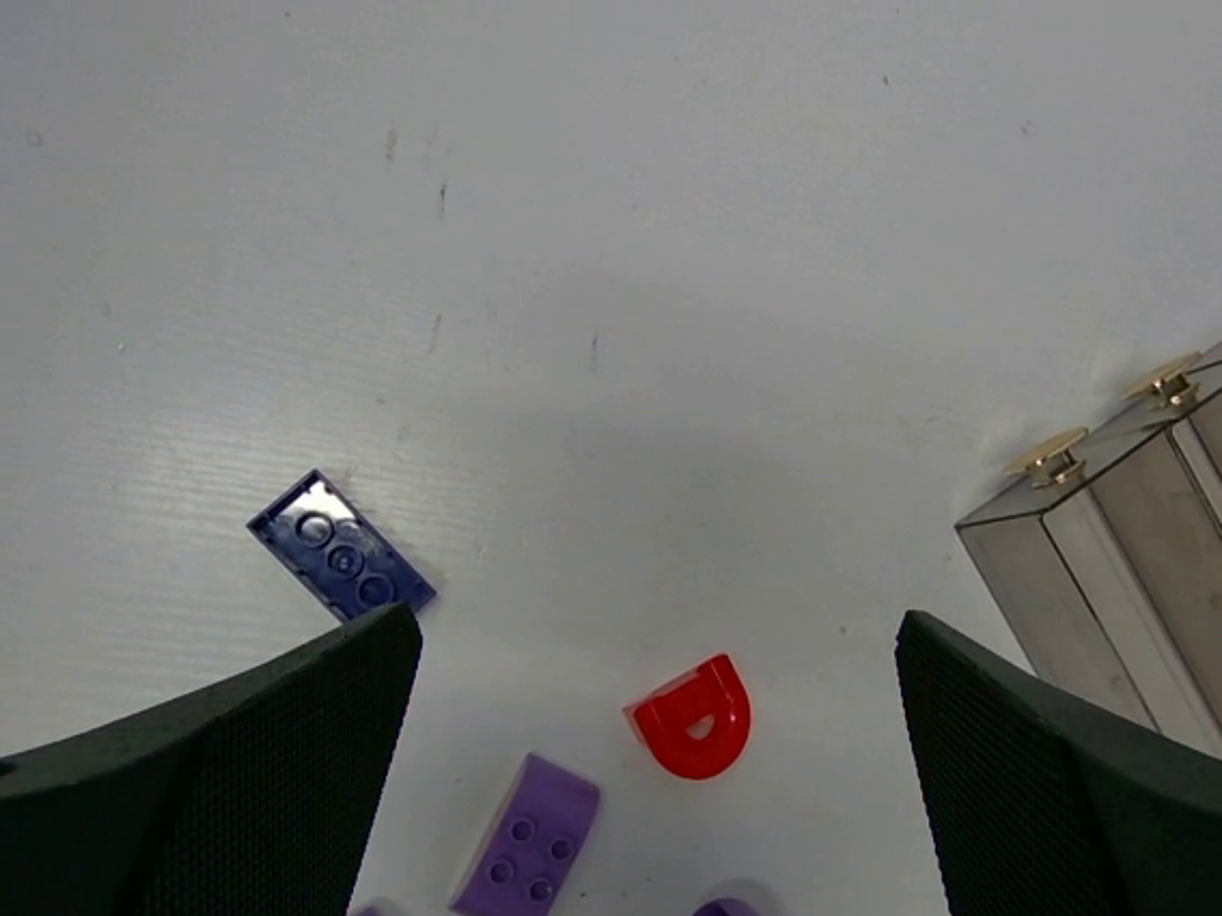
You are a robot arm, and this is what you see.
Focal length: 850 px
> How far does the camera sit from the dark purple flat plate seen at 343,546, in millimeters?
Roughly 305 mm from the viewpoint.
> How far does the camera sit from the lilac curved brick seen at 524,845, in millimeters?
Roughly 302 mm from the viewpoint.
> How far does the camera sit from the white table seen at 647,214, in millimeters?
Roughly 362 mm from the viewpoint.
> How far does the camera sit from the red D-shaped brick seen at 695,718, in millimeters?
Roughly 329 mm from the viewpoint.
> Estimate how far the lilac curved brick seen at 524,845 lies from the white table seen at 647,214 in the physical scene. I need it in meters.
Straight line: 0.259 m.
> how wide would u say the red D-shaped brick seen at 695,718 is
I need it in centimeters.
Around 4.6 cm, I'd say.
